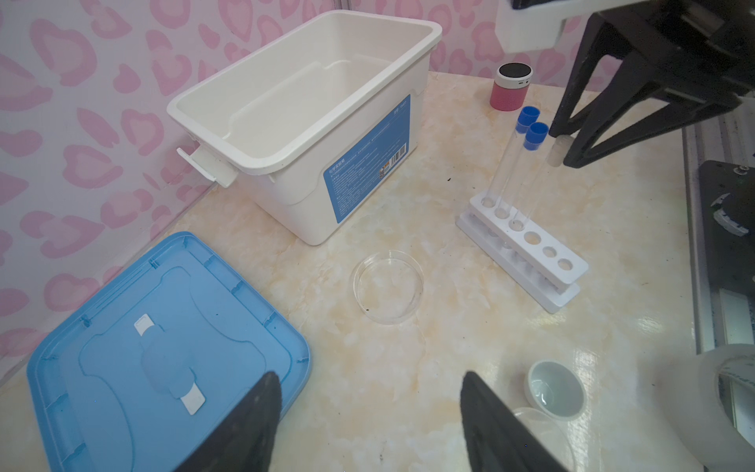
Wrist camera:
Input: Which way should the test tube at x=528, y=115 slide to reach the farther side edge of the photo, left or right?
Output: left
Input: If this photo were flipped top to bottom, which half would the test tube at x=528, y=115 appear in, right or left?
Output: right
